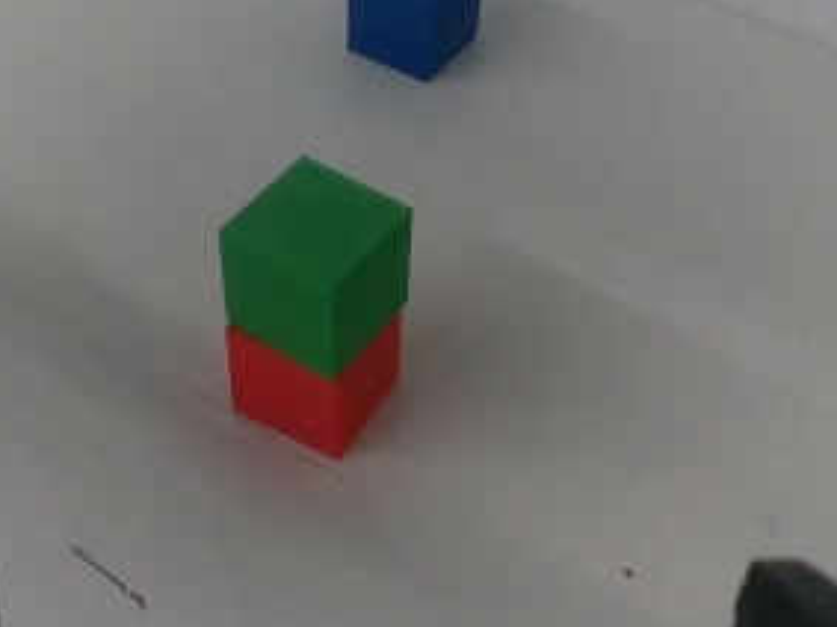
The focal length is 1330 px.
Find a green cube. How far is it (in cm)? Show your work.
Position in the image: (317, 241)
Endpoints: (272, 346), (354, 182)
Span in the image = sqrt((354 - 272)^2 + (346 - 182)^2) = 183 px
Actual span: about 6.6 cm
Depth = focal length * actual span / span in the image = 1330 * 6.6 / 183 = 48.0 cm
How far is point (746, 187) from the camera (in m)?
0.623
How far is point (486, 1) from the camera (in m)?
0.727
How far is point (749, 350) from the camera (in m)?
0.555
